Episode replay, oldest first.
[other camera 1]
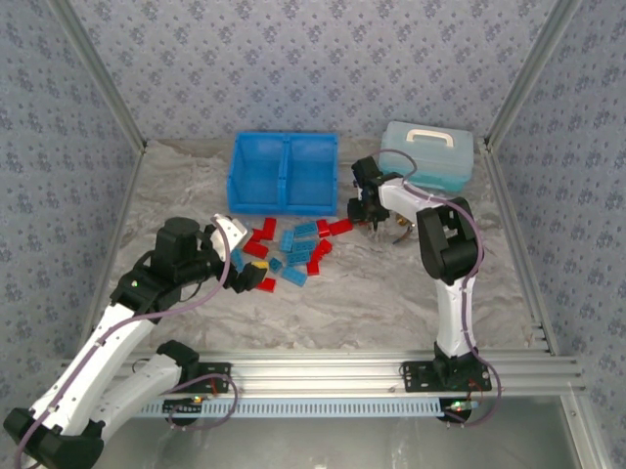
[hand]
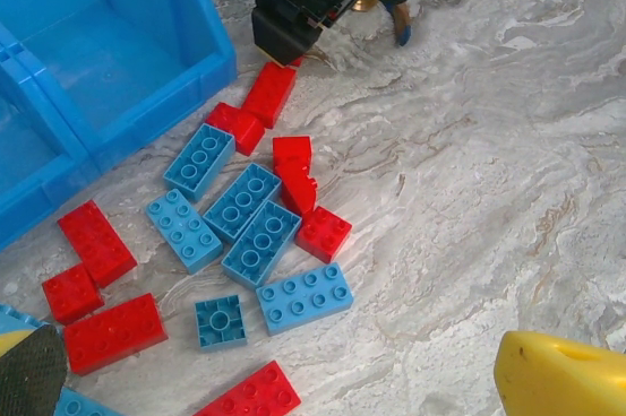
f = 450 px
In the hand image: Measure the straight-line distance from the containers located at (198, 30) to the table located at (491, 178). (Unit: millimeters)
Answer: 287
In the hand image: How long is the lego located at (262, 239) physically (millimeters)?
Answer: 67
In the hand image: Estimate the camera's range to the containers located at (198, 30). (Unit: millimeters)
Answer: 390
